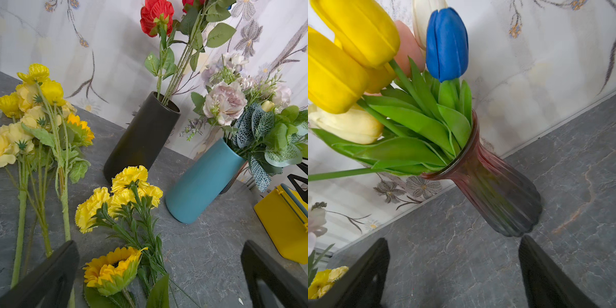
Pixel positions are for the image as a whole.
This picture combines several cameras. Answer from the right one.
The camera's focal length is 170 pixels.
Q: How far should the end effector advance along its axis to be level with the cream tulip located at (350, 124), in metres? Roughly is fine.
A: 0.06 metres.
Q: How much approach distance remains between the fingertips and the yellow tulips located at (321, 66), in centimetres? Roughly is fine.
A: 4 centimetres.
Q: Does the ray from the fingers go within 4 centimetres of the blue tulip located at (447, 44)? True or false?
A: False.
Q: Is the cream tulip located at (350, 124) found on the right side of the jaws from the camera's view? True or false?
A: False.
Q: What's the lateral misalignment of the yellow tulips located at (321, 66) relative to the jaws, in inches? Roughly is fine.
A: Left 3 inches.
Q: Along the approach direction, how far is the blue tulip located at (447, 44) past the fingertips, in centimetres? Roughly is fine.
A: 8 centimetres.
